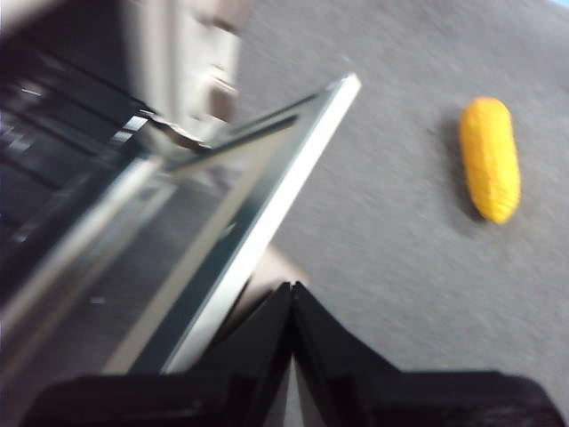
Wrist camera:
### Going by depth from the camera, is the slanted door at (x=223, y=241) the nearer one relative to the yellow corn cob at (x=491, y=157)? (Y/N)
Y.

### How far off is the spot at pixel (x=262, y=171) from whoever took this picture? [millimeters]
About 152 millimeters.

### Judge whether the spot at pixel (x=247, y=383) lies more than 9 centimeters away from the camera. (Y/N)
N.

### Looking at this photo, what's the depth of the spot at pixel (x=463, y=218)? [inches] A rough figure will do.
Looks like 14 inches.

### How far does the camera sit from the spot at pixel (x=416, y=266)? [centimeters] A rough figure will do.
Depth: 33 centimeters.

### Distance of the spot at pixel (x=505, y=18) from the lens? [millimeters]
552 millimeters from the camera.

